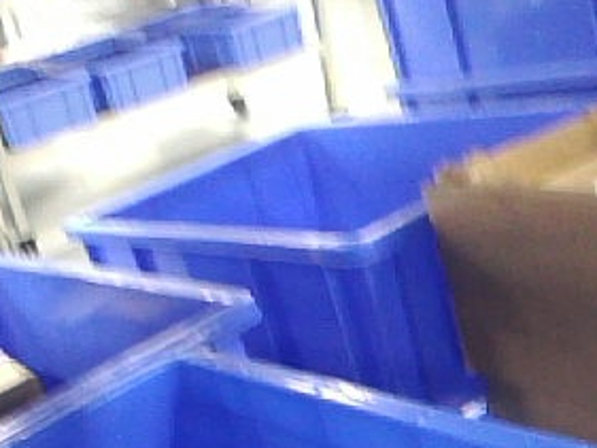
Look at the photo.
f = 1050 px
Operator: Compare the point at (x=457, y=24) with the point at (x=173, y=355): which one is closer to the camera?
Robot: the point at (x=173, y=355)
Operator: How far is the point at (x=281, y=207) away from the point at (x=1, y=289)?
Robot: 35.5 centimetres
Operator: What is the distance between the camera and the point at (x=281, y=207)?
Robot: 119.8 centimetres
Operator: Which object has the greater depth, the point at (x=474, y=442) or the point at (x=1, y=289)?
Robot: the point at (x=1, y=289)
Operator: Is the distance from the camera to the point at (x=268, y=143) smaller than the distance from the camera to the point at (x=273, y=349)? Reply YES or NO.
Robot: NO
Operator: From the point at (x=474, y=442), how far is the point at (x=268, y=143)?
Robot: 78.1 centimetres
